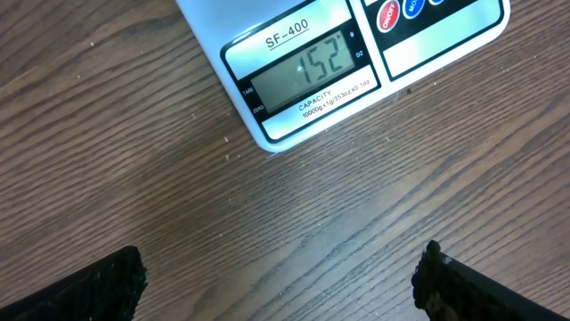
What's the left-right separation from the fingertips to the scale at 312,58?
To line the gripper up with the scale at 312,58, it needs to move 1.4 centimeters to the right.
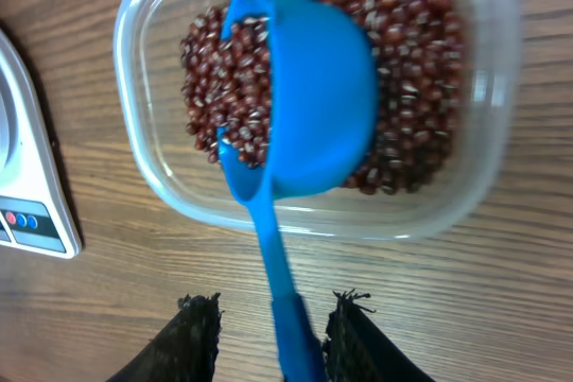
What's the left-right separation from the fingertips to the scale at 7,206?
To line the gripper up with the scale at 7,206, it needs to move 24.6 centimeters to the left.
